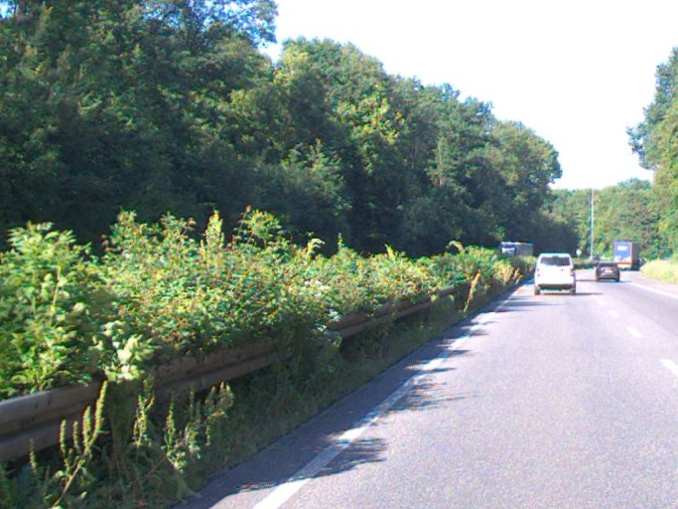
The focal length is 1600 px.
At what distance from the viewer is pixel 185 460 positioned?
10.2 meters

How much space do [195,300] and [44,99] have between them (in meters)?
50.4

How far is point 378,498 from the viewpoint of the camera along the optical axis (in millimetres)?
10111

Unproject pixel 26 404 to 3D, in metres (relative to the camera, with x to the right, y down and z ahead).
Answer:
(-1.62, 0.75, 8.77)

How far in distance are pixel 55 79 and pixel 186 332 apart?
50.6 m

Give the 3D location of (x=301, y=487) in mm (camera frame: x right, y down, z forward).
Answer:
(-237, 1458, 10693)

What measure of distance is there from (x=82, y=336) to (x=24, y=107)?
50151 mm

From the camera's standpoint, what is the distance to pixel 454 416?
15280 mm

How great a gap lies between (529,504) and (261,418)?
15.9 feet

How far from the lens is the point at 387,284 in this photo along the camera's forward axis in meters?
25.9

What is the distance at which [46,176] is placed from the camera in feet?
191

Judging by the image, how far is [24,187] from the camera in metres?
58.2

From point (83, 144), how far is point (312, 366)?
45590 mm

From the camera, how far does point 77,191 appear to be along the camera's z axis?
60.9 metres

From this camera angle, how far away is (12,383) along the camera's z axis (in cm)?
930

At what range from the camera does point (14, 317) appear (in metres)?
9.61

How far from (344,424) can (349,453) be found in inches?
85.0

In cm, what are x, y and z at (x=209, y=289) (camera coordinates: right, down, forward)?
(-102, 27, 1326)
